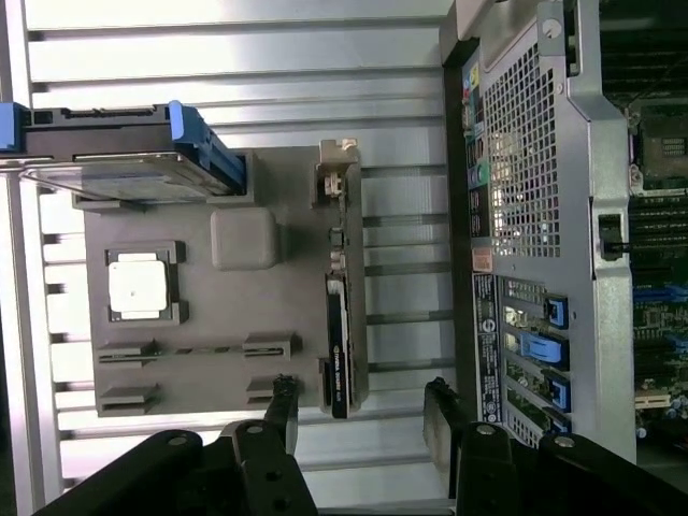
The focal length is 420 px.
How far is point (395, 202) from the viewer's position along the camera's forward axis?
0.345 m

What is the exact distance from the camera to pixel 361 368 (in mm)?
343

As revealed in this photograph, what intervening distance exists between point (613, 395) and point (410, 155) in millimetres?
226

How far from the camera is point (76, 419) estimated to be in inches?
13.47

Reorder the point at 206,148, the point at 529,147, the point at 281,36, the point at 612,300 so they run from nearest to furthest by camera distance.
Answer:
1. the point at 612,300
2. the point at 206,148
3. the point at 529,147
4. the point at 281,36

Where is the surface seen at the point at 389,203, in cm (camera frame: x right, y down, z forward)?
(3.8, -4.8, 34.5)

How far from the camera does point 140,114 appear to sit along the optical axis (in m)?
0.183

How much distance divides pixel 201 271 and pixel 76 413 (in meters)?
0.158

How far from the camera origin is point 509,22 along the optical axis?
0.243 metres

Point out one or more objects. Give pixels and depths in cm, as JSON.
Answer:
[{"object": "gray holder", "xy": [242, 311], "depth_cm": 33.7}, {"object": "computer case", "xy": [528, 161], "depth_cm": 23.0}, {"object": "gpu", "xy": [338, 323], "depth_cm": 26.2}]

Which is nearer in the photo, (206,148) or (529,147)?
(206,148)

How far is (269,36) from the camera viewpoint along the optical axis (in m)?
0.336

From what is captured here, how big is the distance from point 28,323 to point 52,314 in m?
0.020

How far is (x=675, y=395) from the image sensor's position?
334mm

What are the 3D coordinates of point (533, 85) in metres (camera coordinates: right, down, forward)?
(0.101, -0.094, 0.221)

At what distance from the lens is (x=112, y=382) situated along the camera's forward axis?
0.330m

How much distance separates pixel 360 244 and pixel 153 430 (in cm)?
22.8

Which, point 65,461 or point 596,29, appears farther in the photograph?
point 65,461
